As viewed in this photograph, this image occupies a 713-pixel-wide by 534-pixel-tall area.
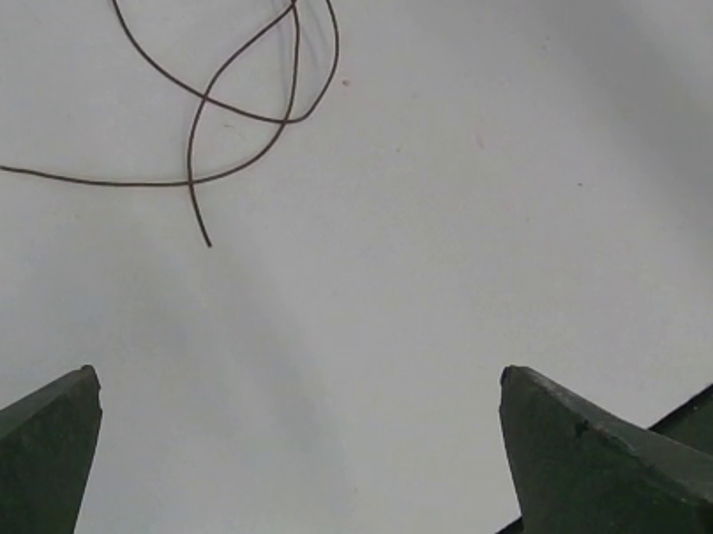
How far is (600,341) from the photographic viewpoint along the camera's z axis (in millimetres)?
393

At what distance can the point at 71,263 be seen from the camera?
1.096 feet

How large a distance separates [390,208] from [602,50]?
0.550ft

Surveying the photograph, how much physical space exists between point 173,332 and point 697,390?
29.4cm

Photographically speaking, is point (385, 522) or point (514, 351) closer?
point (385, 522)

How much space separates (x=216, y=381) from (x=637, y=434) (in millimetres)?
263

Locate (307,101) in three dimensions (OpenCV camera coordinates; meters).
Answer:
(-0.027, -0.090, 0.378)

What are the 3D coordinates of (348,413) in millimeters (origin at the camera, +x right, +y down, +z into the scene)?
(-4, 76, 353)

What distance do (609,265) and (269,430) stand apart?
21.4 cm

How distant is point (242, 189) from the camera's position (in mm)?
361

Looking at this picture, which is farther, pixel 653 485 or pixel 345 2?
pixel 345 2

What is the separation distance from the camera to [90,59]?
35.5 cm

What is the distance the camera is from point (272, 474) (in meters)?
0.34

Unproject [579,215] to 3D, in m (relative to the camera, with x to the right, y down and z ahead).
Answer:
(0.126, -0.029, 0.403)

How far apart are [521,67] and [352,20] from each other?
0.335 feet

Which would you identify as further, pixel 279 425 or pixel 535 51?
pixel 535 51

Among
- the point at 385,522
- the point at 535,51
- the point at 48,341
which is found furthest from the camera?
the point at 535,51

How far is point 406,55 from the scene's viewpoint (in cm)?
39.7

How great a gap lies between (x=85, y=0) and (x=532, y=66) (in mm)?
251

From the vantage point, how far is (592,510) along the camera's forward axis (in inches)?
4.11

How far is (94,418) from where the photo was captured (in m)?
0.14

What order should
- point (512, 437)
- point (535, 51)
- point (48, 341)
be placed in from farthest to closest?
point (535, 51)
point (48, 341)
point (512, 437)

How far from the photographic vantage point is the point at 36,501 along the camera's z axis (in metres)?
0.11
